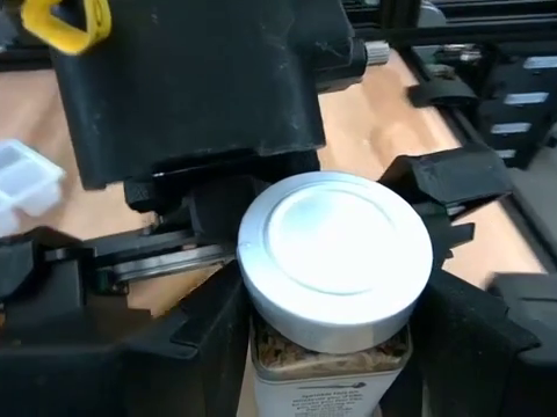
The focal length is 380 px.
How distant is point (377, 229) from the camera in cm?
9.0

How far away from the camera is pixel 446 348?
2.90 inches

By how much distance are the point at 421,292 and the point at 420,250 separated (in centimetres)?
1.0

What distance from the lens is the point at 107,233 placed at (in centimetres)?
23.3

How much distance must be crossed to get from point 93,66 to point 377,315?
85 millimetres

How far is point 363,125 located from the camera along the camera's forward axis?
308mm

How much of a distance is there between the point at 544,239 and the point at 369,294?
198 mm

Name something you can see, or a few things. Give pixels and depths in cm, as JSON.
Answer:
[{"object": "white-capped spice bottle", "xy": [333, 257], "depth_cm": 8.5}]

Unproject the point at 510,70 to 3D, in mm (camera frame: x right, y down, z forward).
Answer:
(261, -156, 416)

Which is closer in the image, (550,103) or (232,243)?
(232,243)

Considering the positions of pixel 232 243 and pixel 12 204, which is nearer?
pixel 232 243

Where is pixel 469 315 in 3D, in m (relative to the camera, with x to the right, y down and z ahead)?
(0.035, 0.020, 0.067)

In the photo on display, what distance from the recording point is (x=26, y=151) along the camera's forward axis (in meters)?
0.256

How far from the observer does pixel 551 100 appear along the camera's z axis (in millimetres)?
447

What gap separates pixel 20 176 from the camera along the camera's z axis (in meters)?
0.242

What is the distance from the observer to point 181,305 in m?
0.074

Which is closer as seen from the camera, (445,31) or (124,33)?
(124,33)

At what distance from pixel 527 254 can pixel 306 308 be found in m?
0.194
